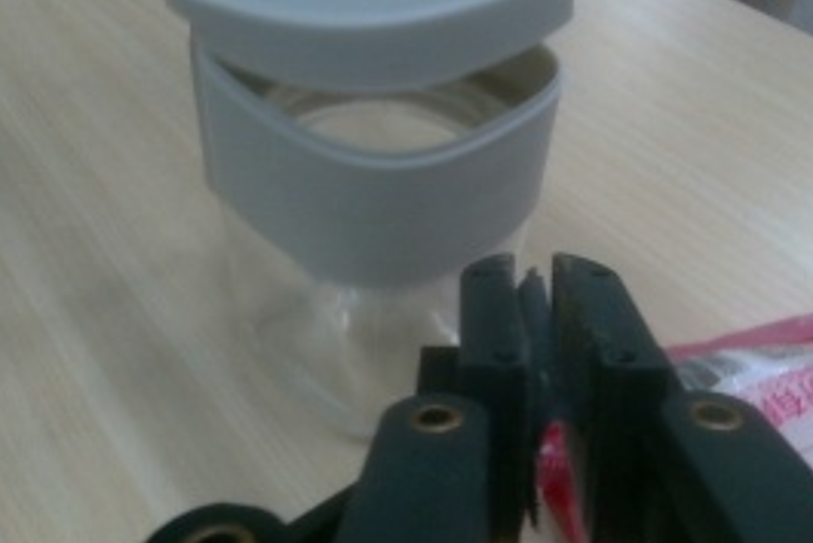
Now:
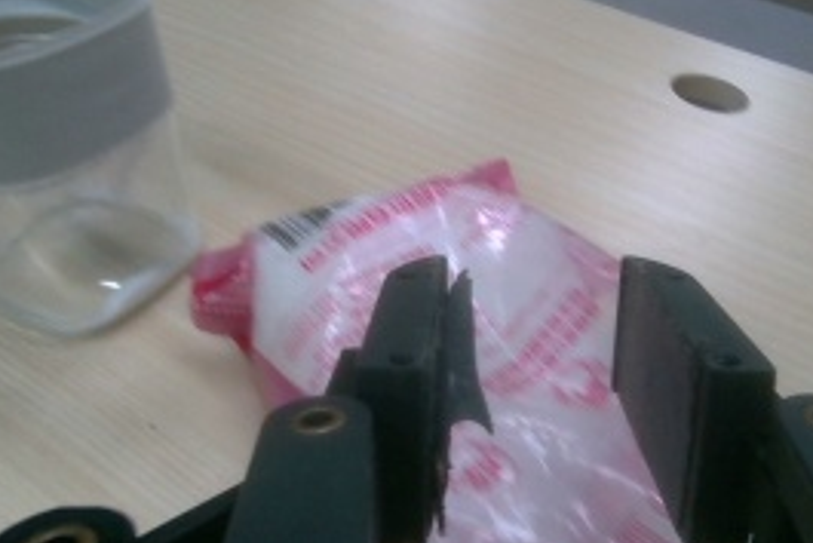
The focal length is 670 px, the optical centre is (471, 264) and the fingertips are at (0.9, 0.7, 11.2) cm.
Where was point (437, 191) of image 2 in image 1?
out of view
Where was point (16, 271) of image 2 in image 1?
[298, 332]
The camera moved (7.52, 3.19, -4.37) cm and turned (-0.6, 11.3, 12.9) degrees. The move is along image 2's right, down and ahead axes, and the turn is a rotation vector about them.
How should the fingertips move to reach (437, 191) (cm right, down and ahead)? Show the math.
Match in image 1: out of view, so can't triangulate
Estimated depth ~ 22.1 cm
Right of the camera = (x - centre x) * depth / focal length = (437 - 471) * 22.1 / 670 = -1.1 cm
Down from the camera = (y - centre y) * depth / focal length = (191 - 264) * 22.1 / 670 = -2.4 cm
Offset = (right, down, depth) - fingertips = (-1.1, -2.4, 22.1) - (0.9, 0.7, 11.2) = (-2.0, -3.1, 10.9) cm
If I closed now, would that point be between the fingertips? no
